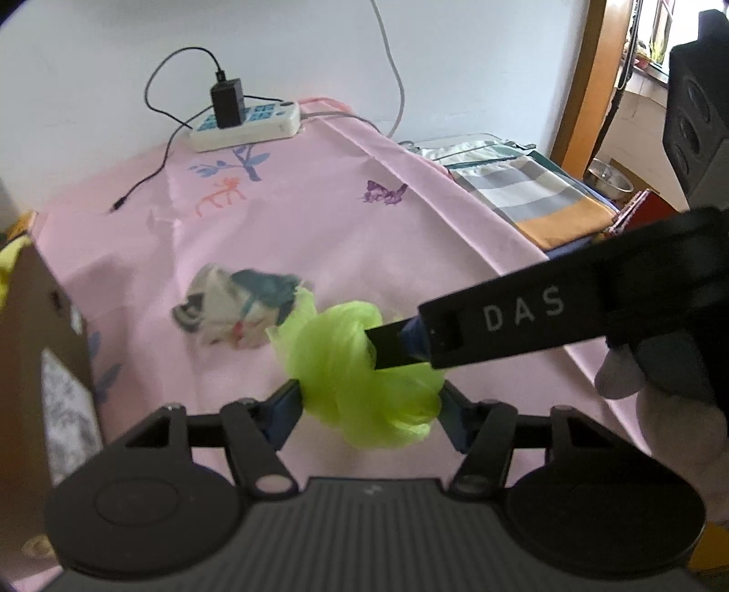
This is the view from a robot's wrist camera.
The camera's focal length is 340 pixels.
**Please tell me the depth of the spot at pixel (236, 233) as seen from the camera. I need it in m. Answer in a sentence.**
Seen from the camera, the spot at pixel (236, 233) lies at a depth of 0.303 m.

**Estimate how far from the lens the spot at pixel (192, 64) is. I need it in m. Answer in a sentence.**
The camera is separated from the spot at pixel (192, 64) by 0.385 m.

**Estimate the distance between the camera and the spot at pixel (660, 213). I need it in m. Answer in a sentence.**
From where the picture was taken, the spot at pixel (660, 213) is about 0.440 m away.

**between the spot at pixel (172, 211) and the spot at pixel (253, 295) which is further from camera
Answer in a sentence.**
Between the spot at pixel (253, 295) and the spot at pixel (172, 211), the one that lies farther from the camera is the spot at pixel (172, 211).

